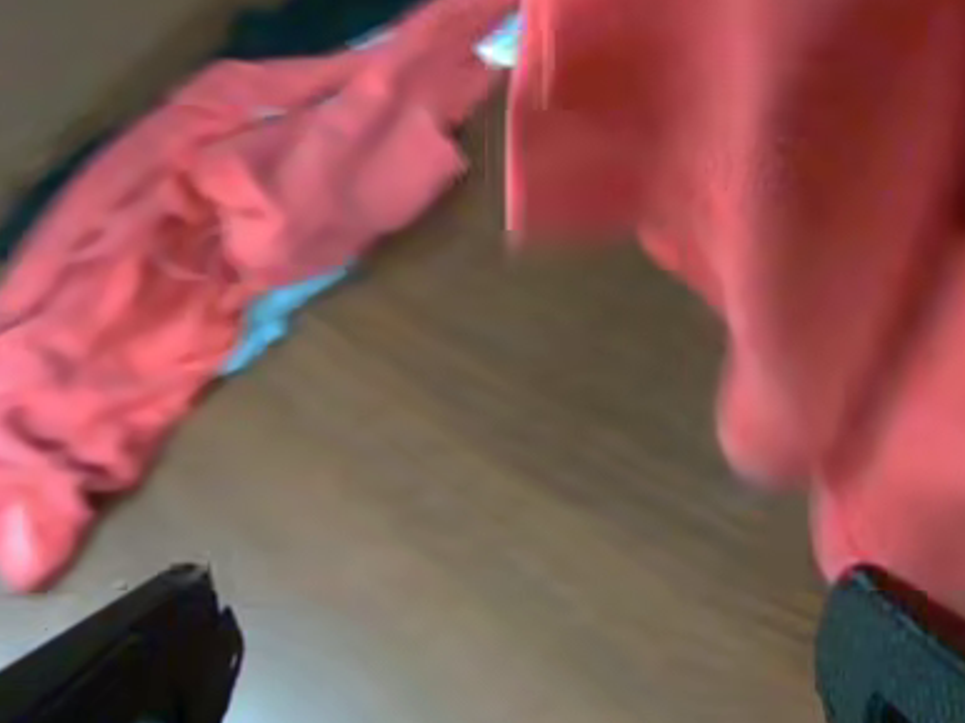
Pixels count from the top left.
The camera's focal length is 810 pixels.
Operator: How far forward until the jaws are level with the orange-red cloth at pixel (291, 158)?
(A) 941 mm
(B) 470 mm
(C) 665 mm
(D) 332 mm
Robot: D
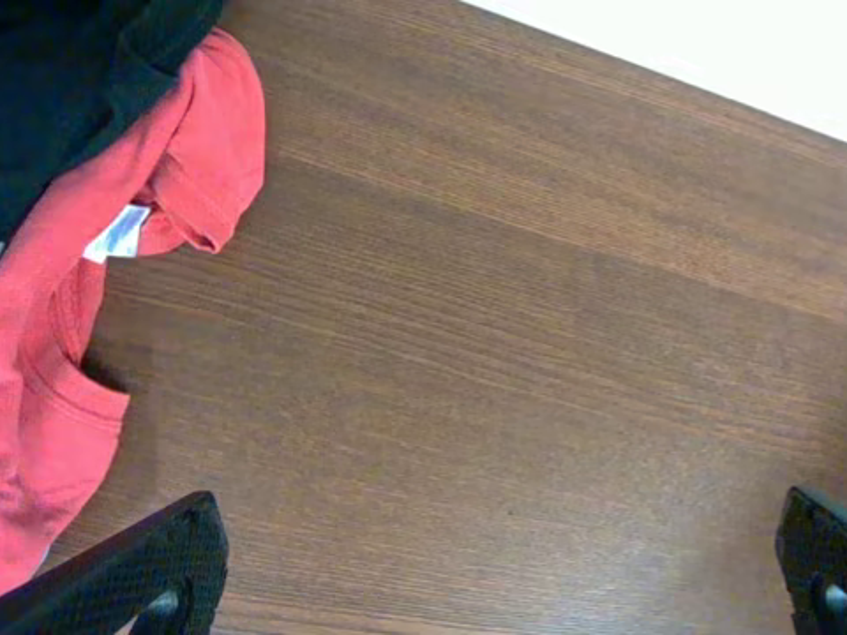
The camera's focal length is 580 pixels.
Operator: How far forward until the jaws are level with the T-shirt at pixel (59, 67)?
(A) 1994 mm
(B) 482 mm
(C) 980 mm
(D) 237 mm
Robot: D
